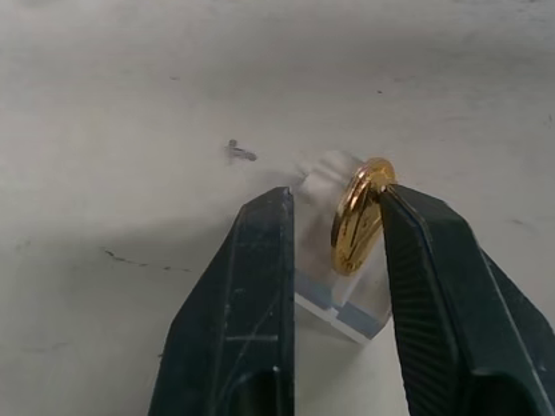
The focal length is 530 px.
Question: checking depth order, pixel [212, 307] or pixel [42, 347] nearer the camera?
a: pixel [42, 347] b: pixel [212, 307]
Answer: b

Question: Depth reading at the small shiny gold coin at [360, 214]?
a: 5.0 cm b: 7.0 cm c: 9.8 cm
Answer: c

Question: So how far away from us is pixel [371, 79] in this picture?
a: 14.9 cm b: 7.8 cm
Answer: a

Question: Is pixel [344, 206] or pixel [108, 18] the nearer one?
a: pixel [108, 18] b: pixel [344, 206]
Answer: b

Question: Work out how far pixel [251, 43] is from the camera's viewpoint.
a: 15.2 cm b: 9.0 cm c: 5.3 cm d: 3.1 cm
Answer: a

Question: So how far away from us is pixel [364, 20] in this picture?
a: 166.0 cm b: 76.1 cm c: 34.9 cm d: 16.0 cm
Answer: d

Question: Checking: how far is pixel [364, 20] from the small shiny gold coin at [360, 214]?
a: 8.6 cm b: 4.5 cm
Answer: a

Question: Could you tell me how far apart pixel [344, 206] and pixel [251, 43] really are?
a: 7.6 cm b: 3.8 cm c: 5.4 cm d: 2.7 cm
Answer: a

